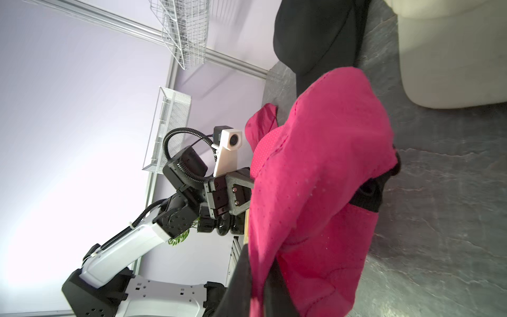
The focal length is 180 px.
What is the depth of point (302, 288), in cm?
10.0
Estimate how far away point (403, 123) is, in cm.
21.2
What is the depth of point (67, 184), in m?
0.633
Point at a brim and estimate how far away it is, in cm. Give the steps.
Position in the image: (453, 50)
Edges: (452, 16), (457, 107)
Apparent size = √((457 − 452)² + (107 − 16)²) = 91 px
Physical size ≈ 9.3 cm
Depth = focal length × physical size ÷ apparent size = 180 × 9.3 ÷ 91 = 18.4 cm
